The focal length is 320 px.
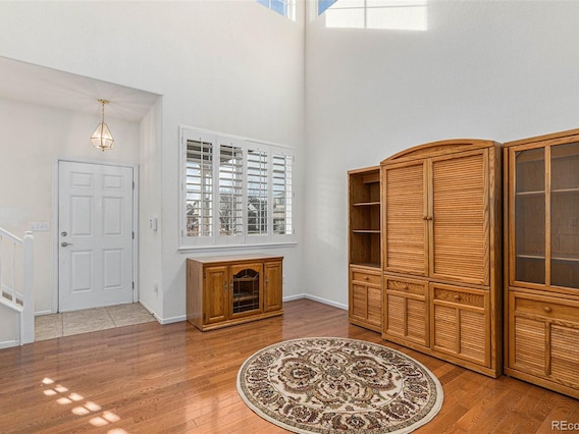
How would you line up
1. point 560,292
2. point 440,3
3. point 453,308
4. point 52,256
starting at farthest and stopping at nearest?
1. point 52,256
2. point 440,3
3. point 453,308
4. point 560,292

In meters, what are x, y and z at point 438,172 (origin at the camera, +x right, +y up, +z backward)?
(1.39, 0.41, -3.01)

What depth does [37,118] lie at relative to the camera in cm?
432

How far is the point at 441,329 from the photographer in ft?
9.73

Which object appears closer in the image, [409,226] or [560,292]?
[560,292]

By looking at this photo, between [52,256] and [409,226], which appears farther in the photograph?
[52,256]

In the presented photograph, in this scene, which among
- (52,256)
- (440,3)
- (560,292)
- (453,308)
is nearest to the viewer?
(560,292)

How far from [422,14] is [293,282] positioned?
4037 mm

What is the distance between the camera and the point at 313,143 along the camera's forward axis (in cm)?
530

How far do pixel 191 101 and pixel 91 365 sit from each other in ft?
10.5

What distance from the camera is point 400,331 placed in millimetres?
3309

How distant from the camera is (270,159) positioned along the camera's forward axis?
5.00 meters

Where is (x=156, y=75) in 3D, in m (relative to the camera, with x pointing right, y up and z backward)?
(-1.63, 1.73, -3.99)

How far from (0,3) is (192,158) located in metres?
2.28

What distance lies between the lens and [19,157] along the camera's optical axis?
422 cm

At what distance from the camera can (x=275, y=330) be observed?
378 cm

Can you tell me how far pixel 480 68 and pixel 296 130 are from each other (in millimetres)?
2773

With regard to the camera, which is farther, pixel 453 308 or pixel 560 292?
pixel 453 308

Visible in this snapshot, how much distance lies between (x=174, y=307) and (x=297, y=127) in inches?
130

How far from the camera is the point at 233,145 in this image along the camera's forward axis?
15.1ft

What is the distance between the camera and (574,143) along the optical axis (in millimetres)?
2302

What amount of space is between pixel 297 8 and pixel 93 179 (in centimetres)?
427

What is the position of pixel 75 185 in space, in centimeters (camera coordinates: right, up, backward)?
(-303, 44, -461)
